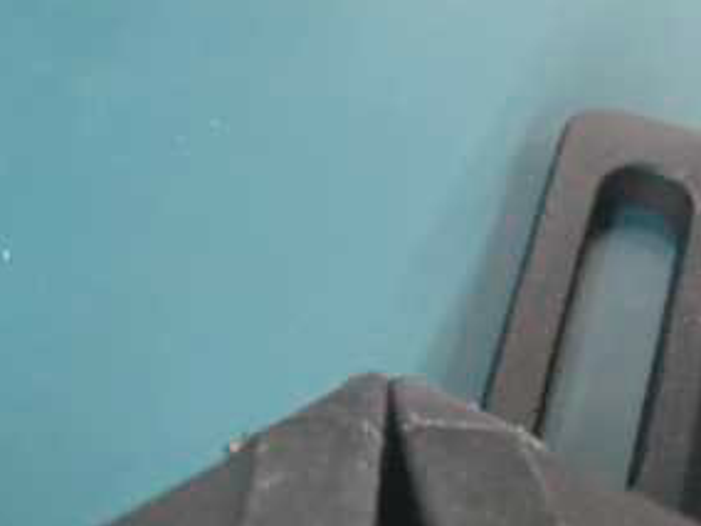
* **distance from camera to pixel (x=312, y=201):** 10.0 inches
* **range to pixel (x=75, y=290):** 9.4 inches
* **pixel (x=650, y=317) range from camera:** 9.7 inches
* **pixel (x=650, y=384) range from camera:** 9.3 inches
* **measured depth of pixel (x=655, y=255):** 10.0 inches
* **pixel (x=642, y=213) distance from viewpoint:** 10.2 inches
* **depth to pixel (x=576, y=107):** 10.7 inches
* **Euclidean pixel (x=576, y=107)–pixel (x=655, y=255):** 1.3 inches
